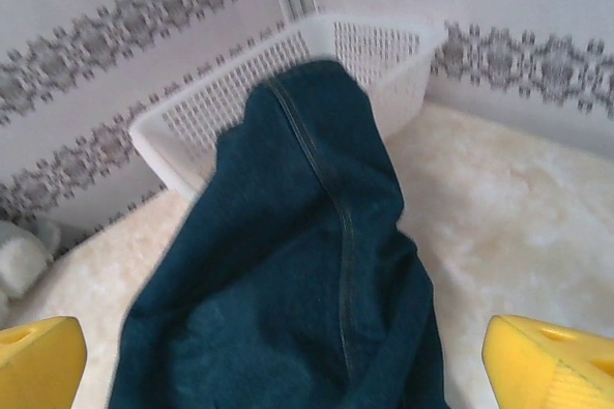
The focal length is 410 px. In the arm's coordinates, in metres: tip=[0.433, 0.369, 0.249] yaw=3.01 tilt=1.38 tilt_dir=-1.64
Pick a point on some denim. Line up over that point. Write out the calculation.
Denim: at (284, 313)
Going straight down, the gripper lands: below the picture
Error right in the picture: about -0.054 m
Error up in the picture: about 0.132 m
Picture right, in the arm's axes = (cos(yaw), sin(yaw)) = (cos(3.01), sin(3.01)) = (-0.991, 0.131)
Picture up, in the arm's axes = (-sin(yaw), cos(yaw)) = (-0.131, -0.991)
Move = error right * picture right + error up * picture up = -0.054 * (-0.991, 0.131) + 0.132 * (-0.131, -0.991) = (0.036, -0.138) m
New position = tip + move = (0.433, 0.369) + (0.036, -0.138) = (0.469, 0.231) m
Distance to move = sqrt(0.036^2 + (-0.138)^2) = 0.143 m
Already lined up (within 0.02 m)? 0.143 >= 0.02, so no
